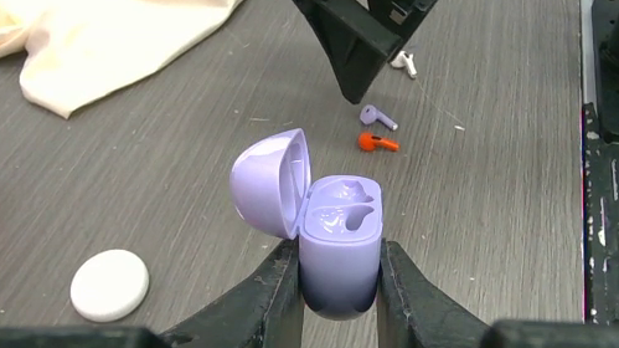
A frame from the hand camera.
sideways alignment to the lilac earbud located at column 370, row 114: Right 2.3 centimeters.
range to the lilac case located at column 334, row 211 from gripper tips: 3.1 centimeters.
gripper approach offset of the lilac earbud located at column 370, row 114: 22.4 centimeters.
